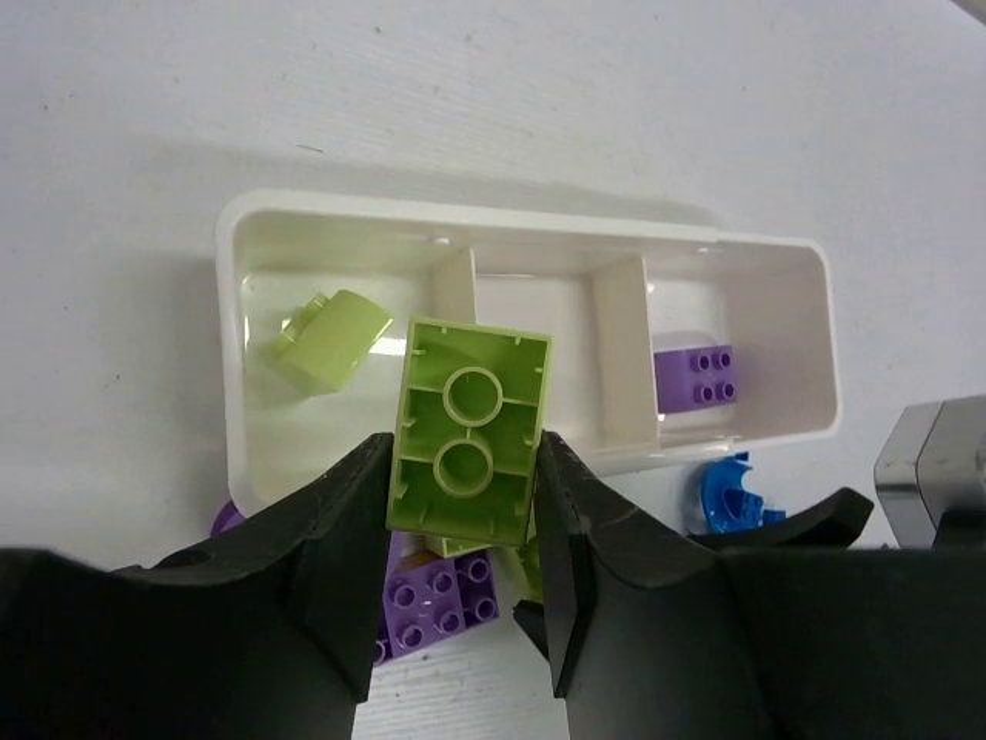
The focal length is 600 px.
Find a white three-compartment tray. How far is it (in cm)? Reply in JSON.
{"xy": [621, 292], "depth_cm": 28.4}
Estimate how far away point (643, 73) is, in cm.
33.5
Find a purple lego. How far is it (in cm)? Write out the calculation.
Position in the image: (697, 378)
Edge pixels: (692, 349), (698, 409)
Size in the image = sqrt((698 - 692)^2 + (409 - 349)^2) = 60 px
Real size: about 3.1 cm
Depth = focal length * real size / size in the image = 600 * 3.1 / 60 = 31.0 cm
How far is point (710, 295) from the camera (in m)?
0.346
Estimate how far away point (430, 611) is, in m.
0.236
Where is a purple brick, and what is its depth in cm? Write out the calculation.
Position in the image: (481, 609)
Edge pixels: (470, 554), (483, 621)
Size in the image = sqrt((483 - 470)^2 + (621 - 554)^2) = 68 px
Real size: about 2.9 cm
Depth = focal length * real size / size in the image = 600 * 2.9 / 68 = 25.6 cm
